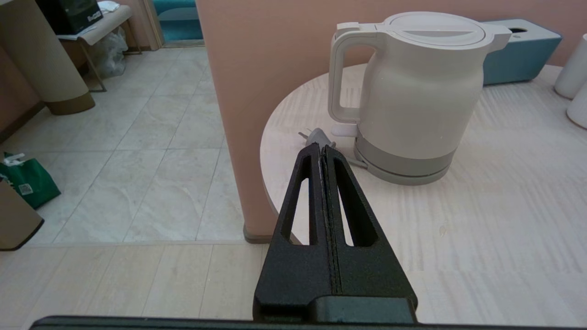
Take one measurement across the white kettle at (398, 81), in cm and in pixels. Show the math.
True span ≈ 18.4 cm
Edges: (331, 50), (470, 115)
Apparent span = sqrt((470 - 331)^2 + (115 - 50)^2) = 153 px
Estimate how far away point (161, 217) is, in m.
1.316
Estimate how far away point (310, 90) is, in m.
0.596
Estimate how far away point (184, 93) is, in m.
2.085
